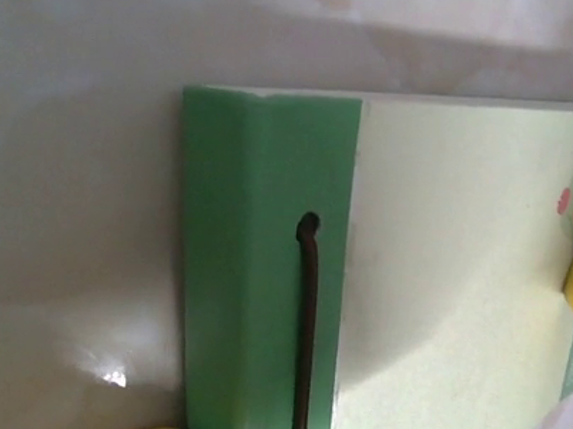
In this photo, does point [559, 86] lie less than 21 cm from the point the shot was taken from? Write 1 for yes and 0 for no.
1
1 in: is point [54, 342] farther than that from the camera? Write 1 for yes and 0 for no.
1
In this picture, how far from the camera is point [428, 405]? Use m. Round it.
0.11 m
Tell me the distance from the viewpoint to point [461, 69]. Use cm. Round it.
12 cm
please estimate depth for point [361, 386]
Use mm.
94 mm
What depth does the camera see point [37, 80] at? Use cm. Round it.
7 cm
